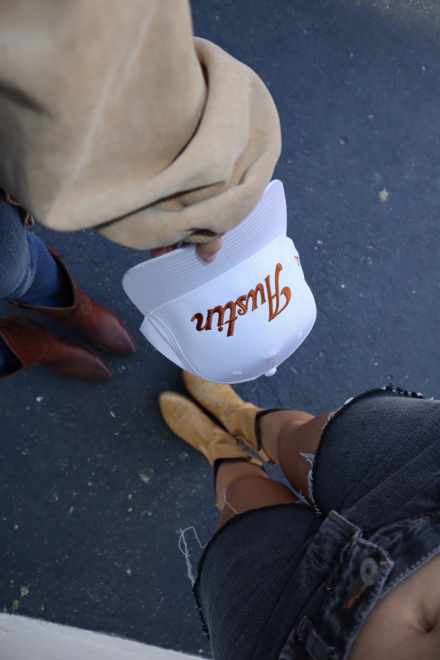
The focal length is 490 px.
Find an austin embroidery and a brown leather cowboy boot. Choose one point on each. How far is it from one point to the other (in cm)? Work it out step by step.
Austin embroidery: at (244, 305), depth ≈ 64.3 cm
Brown leather cowboy boot: at (87, 317), depth ≈ 84.6 cm
Offset across the image ≈ 26.4 cm
Depth offset = 84.6 − 64.3 = 20.3 cm
Total distance = √(offset across the image² + depth offset²) = √(26.4² + 20.3²) = 33.3 cm
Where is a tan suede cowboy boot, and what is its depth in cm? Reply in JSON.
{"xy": [201, 431], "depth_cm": 91.3}
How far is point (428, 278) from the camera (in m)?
1.05
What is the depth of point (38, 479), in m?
0.88
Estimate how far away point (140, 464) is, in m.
0.91
